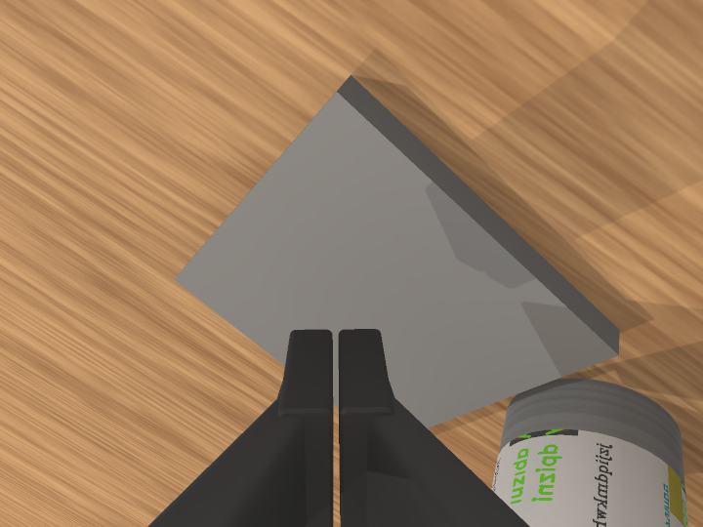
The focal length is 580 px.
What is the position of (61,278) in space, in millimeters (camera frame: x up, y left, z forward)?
(-5, 96, 192)

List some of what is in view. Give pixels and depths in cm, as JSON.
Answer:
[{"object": "tile", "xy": [394, 267], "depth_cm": 12.7}]

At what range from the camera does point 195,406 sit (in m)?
0.22

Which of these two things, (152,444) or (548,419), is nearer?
(548,419)

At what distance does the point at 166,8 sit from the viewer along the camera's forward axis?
0.11 metres

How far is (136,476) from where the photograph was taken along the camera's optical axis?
287 millimetres

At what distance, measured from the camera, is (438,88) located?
0.345 ft

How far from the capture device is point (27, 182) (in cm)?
16.5

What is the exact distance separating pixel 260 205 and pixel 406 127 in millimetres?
37

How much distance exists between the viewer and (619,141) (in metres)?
0.10

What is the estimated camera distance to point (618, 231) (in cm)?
11.1

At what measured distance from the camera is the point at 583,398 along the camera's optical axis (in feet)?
0.44

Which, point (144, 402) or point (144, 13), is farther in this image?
point (144, 402)

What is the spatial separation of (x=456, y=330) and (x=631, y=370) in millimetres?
41

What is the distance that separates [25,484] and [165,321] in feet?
0.84

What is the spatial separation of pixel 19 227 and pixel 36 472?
223 millimetres

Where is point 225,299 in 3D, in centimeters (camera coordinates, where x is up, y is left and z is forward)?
(-1.0, 3.4, 15.5)

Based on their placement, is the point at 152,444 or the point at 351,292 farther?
the point at 152,444
